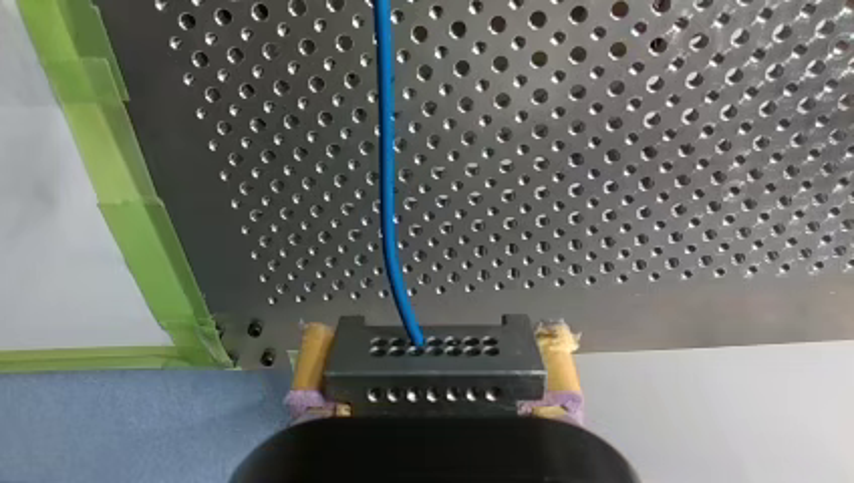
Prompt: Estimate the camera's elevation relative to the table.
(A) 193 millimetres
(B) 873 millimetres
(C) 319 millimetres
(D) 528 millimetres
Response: C

